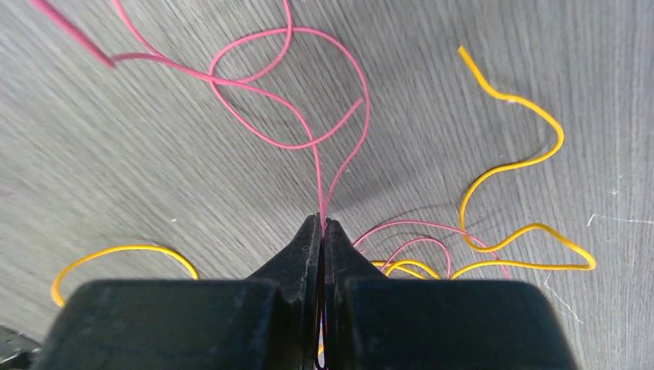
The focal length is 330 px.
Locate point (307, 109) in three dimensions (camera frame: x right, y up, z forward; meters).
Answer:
(-0.008, 0.030, 0.131)

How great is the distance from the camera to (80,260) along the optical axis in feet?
0.544

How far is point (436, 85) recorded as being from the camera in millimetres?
129

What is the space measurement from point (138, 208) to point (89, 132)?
0.127 ft

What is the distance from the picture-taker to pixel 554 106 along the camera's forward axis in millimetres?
139

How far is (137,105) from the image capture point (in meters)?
0.124

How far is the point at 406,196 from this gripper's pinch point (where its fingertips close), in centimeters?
4.3

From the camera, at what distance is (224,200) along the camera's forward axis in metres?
0.152

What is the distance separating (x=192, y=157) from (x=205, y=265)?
0.066m

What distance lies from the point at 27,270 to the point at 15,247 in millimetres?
16

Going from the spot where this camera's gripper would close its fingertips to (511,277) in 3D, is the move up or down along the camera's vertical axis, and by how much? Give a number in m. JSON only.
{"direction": "down", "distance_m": 0.042}

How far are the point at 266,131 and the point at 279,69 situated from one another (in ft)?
0.083

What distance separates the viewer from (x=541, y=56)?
4.96 inches

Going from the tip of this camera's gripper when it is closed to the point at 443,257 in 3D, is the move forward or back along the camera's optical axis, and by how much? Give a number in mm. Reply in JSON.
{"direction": "forward", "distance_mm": 38}

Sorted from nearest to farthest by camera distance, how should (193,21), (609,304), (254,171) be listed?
(193,21) < (254,171) < (609,304)

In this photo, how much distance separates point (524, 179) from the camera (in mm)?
160

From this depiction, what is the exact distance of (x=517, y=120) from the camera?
14.1 centimetres

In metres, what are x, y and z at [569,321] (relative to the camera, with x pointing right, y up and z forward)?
(0.174, -0.098, 0.239)

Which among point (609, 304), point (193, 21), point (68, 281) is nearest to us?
point (193, 21)

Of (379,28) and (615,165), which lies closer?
(379,28)

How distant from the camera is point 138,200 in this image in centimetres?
14.8

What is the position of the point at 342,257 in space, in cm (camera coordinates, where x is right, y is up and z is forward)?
(0.4, -2.0, 9.5)

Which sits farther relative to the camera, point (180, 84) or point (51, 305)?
point (51, 305)

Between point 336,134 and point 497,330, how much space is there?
11.3 centimetres

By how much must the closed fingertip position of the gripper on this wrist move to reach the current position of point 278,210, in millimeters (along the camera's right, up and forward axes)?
(-21, 5, 9)

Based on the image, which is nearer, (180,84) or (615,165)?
(180,84)

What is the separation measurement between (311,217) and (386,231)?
0.048 metres
